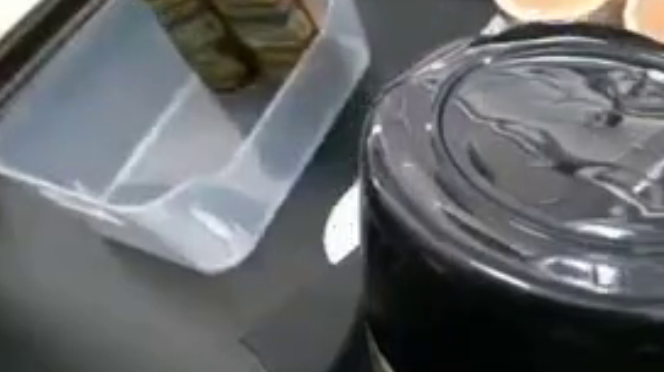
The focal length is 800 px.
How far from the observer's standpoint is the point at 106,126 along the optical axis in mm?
537

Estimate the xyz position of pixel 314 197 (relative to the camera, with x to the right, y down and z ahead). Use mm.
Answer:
(-8, 6, 477)

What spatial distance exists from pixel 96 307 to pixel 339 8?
223 millimetres

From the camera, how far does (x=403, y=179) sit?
0.075 m

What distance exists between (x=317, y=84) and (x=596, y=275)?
420 millimetres

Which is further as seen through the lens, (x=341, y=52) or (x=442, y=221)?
(x=341, y=52)

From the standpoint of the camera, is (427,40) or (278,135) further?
(427,40)

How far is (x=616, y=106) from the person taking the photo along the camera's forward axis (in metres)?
0.083

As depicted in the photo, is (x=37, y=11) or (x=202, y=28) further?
(x=37, y=11)

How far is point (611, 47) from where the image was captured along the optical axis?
9.1 cm

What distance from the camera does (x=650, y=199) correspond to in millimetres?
72

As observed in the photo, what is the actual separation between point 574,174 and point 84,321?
1.481 feet

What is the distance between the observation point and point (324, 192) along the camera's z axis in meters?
0.477

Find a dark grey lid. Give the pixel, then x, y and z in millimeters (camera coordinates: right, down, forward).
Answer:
[594,221], at (24, 3, 70)

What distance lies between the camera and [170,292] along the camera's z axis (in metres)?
0.478

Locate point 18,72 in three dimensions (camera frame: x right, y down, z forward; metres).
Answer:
(-0.237, -0.089, 0.661)

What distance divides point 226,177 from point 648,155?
1.217ft

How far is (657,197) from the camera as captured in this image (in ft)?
0.237
